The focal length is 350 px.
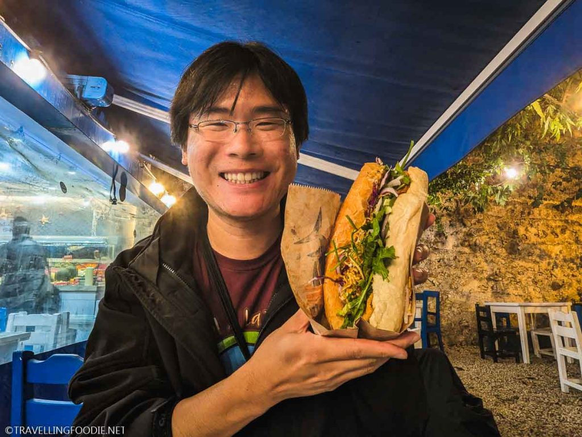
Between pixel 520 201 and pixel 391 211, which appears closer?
pixel 391 211

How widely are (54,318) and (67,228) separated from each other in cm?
98

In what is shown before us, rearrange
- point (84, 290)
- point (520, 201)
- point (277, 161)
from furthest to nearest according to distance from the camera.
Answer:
1. point (520, 201)
2. point (84, 290)
3. point (277, 161)

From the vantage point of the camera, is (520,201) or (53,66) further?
(520,201)

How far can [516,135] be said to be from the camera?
6.46 m

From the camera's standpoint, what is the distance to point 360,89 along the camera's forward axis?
248cm

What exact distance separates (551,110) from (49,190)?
22.6ft

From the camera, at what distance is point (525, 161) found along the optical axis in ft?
24.5

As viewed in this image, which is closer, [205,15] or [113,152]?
[205,15]

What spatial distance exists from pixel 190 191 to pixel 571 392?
6.65 m

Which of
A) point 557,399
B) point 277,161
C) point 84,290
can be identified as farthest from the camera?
point 557,399

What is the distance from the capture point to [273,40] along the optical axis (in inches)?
86.8

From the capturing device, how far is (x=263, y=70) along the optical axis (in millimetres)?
1252

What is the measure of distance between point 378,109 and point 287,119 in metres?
1.59

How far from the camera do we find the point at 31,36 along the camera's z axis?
291 centimetres

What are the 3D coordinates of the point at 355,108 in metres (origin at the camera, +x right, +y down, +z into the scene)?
(0.50, -0.85, 2.72)

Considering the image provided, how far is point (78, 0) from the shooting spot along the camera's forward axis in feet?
8.66

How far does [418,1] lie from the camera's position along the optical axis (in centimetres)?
171

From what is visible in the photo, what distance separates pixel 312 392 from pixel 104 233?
4.77 metres

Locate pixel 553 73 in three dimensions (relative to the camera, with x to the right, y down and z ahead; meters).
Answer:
(1.18, -0.65, 1.57)

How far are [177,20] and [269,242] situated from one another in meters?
1.80

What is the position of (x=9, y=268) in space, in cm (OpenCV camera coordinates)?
(-224, 40, 279)

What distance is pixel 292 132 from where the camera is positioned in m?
1.32
